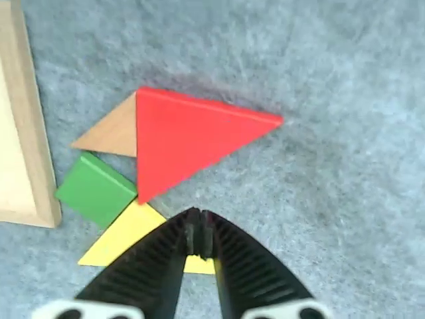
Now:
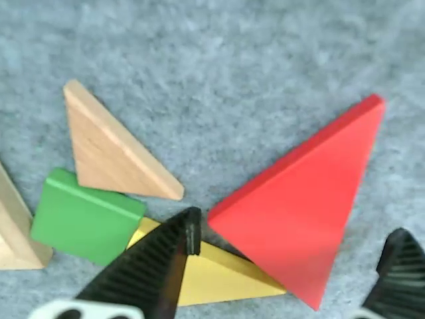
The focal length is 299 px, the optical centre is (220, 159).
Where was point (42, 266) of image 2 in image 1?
[53, 227]
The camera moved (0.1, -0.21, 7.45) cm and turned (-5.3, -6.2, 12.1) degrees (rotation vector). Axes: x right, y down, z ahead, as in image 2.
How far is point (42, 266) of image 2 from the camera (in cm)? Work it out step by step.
Match in image 1: (53, 227)
Lens distortion: small
Corrected for the turn = (53, 227) rotated by (5.3, 6.2, -12.1) degrees = (109, 224)
Parallax in x = 109 − 42 = 67 px
Pixels from centre = 109 − 220 = -111 px
Depth = (focal length × move right − pixels from centre × move ahead) / parallax = (299 × 0.1 − (-111) × 7.45) / 67 = (29.9 − (-826.95)) / 67 = 856.85 / 67 = 12.8 cm
